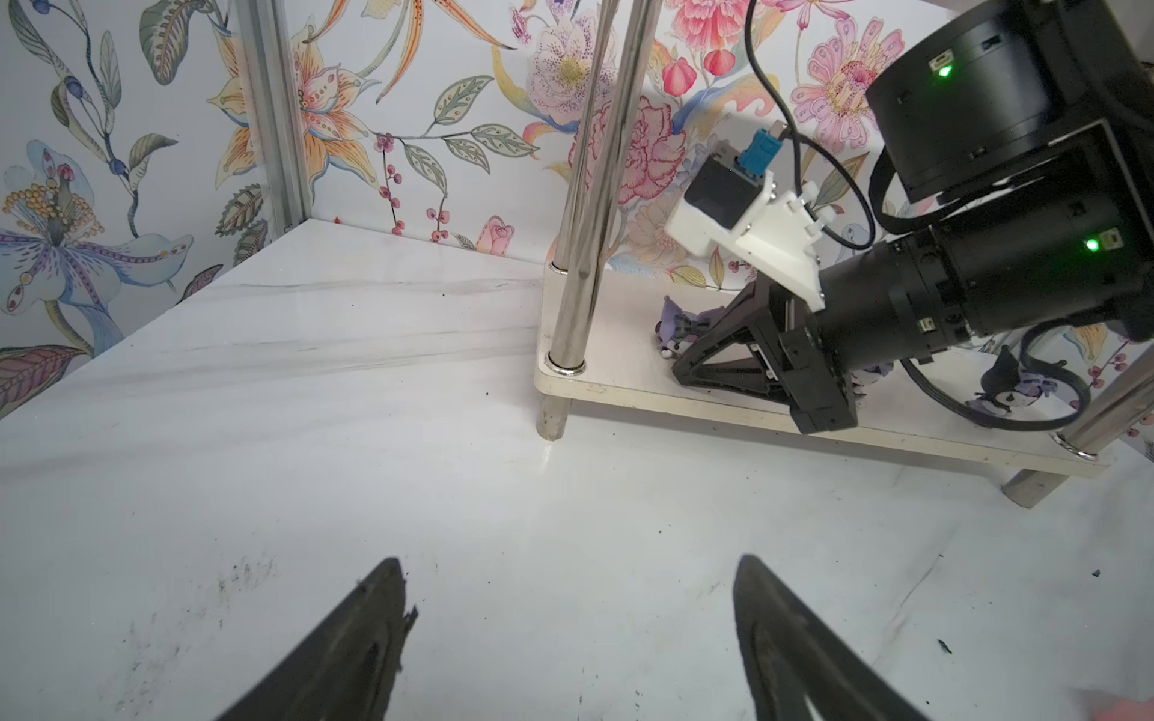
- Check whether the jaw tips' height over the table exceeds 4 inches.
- Yes.
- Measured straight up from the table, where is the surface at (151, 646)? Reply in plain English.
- Its height is 0.0 inches.
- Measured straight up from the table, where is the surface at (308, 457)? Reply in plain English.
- It's 0.0 inches up.
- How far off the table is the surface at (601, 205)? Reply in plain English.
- It's 6.9 inches up.
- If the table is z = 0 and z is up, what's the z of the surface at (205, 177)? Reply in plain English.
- Its height is 2.2 inches.
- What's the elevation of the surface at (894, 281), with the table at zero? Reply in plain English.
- Its height is 7.3 inches.
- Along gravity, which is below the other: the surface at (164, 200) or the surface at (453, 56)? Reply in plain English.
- The surface at (164, 200) is lower.
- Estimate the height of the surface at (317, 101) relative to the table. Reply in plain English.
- Its height is 5.0 inches.
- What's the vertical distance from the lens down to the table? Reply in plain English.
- It's 9.2 inches up.
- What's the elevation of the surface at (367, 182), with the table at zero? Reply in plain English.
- It's 1.7 inches up.
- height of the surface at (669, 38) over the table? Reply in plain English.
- It's 11.0 inches up.
